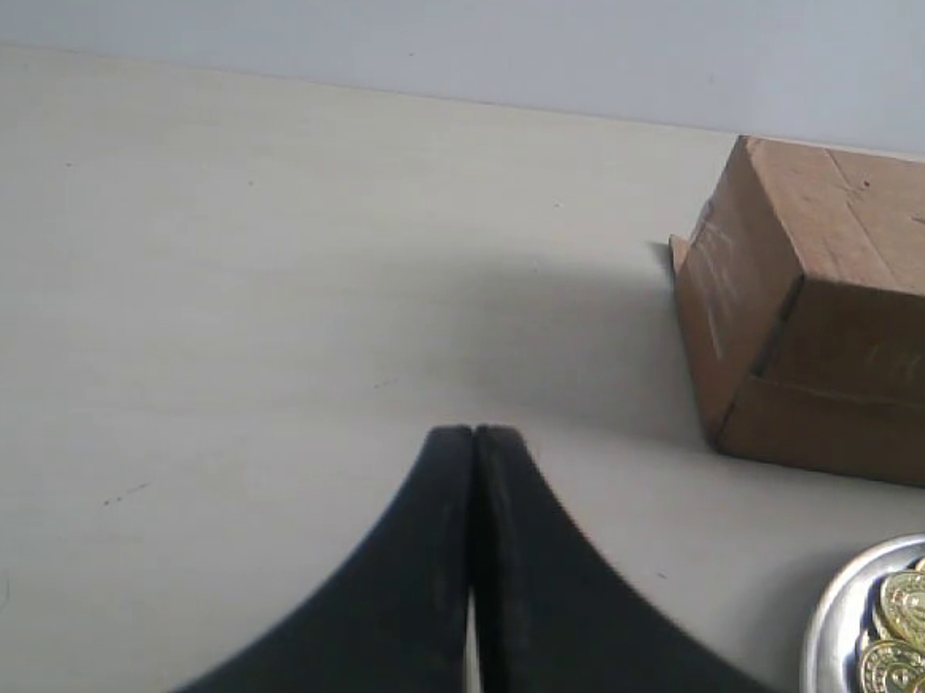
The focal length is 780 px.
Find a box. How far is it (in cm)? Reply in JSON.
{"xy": [858, 344], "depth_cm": 32.4}
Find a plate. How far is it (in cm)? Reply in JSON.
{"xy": [836, 614], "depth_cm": 29.4}
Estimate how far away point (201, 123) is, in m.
0.578
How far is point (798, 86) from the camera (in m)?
0.666
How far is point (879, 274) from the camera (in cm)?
31.6
